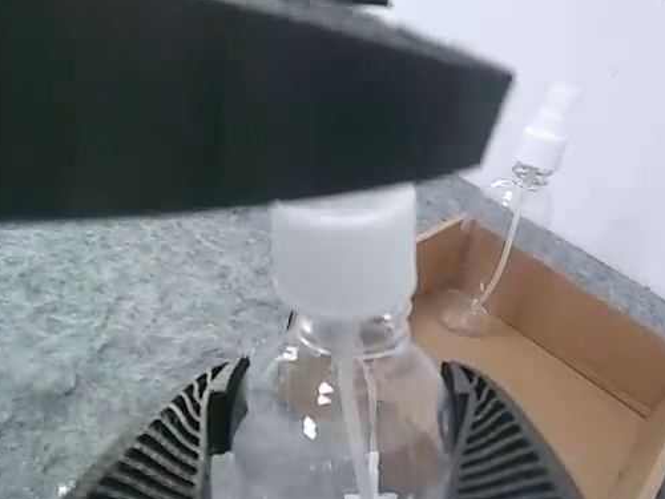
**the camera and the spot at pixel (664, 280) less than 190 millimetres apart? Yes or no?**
no

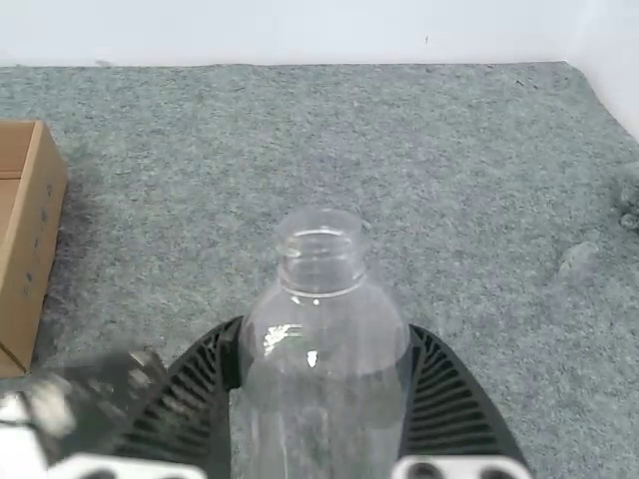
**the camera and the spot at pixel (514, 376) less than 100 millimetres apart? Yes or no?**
no

